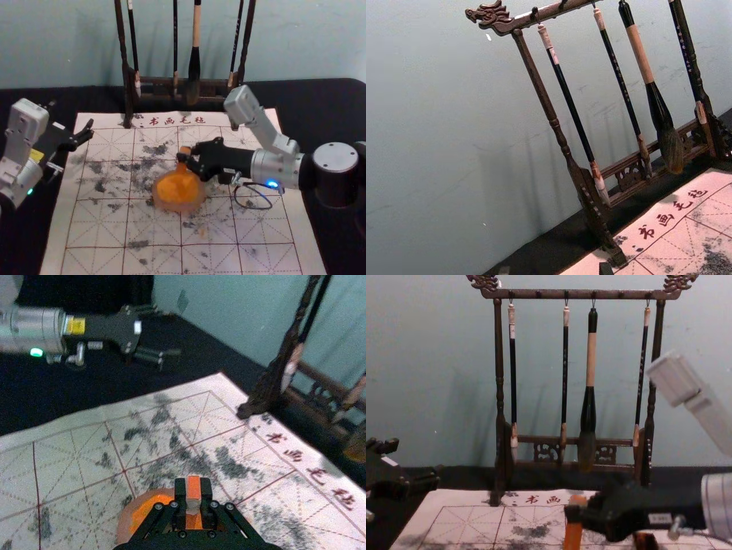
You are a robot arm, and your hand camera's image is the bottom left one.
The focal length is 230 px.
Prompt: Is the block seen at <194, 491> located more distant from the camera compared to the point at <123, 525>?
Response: no

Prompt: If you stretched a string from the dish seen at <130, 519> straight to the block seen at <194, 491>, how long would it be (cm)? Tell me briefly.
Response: The dish seen at <130, 519> and the block seen at <194, 491> are 11.0 cm apart.

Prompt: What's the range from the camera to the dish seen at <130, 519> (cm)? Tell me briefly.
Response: Looking through the camera, the dish seen at <130, 519> is about 22.5 cm away.

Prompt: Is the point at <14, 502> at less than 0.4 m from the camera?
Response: yes

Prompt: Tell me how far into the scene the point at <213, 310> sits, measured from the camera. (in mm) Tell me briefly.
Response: The point at <213, 310> sits 592 mm from the camera.

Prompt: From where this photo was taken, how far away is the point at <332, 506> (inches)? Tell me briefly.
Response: Along the camera's viewing axis, the point at <332, 506> is 10.0 in out.

